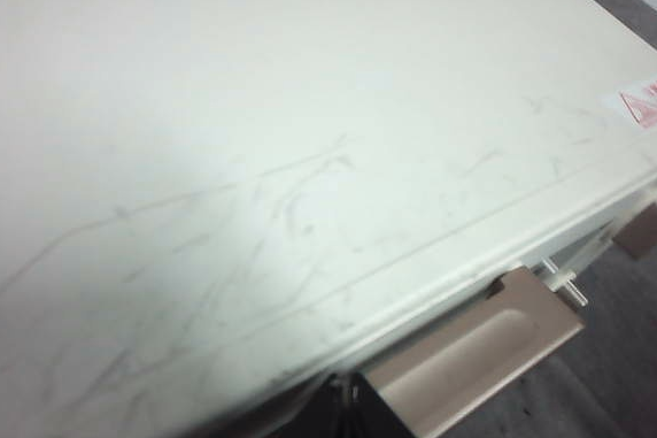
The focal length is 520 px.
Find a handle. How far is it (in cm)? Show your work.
Location: (481, 355)
Edges: (451, 319), (501, 387)
Span in the image = sqrt((501 - 451)**2 + (387 - 319)**2) = 84 px
True span ~ 2.2 cm
Depth = focal length * true span / span in the image = 520 * 2.2 / 84 = 13.6 cm
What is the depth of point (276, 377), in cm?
11.3
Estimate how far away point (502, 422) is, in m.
0.348
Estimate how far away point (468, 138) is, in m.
0.171
